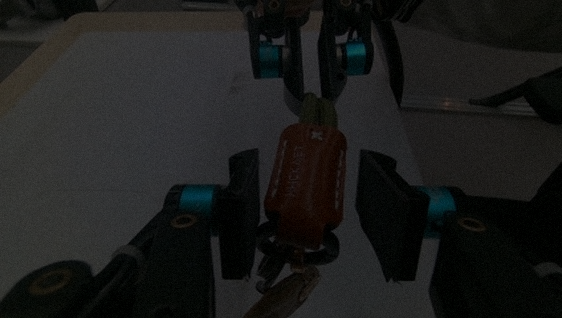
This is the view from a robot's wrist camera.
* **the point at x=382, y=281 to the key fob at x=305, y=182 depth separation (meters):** 0.156
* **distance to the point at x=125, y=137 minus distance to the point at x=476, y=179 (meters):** -0.670
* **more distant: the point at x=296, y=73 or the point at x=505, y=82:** point at x=505, y=82
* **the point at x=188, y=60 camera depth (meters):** 0.441
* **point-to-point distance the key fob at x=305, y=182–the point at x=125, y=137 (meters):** 0.326
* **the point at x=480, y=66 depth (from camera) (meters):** 1.420
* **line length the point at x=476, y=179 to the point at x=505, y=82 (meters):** 0.648
